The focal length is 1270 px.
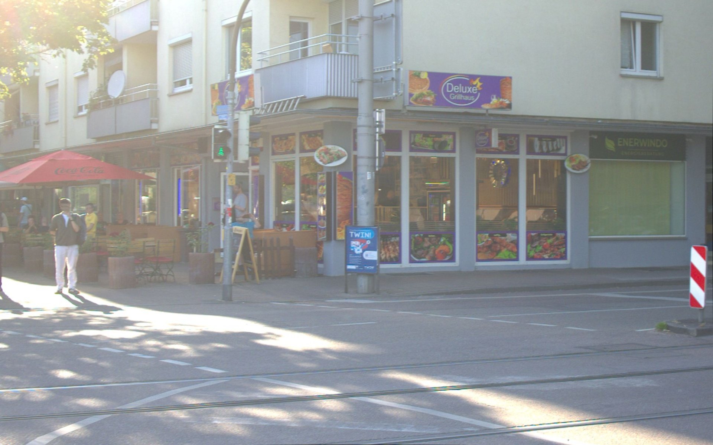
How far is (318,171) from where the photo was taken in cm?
2993

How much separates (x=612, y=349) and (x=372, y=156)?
1293 centimetres

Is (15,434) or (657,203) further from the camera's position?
(657,203)

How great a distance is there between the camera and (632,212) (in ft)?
99.9

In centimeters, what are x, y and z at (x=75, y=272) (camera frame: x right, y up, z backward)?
(-513, -101, -2345)

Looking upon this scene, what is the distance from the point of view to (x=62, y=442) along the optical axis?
8477mm

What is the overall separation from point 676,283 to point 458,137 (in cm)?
552

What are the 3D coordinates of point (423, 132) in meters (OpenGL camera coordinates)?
(1.48, 1.82, -27.04)

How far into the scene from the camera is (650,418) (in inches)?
375

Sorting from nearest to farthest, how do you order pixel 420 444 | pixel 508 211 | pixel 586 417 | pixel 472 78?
pixel 420 444 < pixel 586 417 < pixel 472 78 < pixel 508 211

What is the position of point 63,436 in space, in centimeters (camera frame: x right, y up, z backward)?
(-200, -150, -874)

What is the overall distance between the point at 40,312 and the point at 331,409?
11.1 metres

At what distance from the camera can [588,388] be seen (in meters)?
11.2

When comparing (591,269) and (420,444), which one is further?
(591,269)

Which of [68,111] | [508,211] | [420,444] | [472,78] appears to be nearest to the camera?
[420,444]

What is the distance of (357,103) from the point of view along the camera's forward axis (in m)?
26.2

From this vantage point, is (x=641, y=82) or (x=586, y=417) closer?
(x=586, y=417)

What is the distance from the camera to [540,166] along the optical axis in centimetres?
3021

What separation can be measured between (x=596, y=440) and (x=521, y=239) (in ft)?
64.9

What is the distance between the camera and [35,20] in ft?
78.2

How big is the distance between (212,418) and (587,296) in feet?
48.9

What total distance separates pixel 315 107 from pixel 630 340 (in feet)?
43.7

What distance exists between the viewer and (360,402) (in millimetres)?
10392
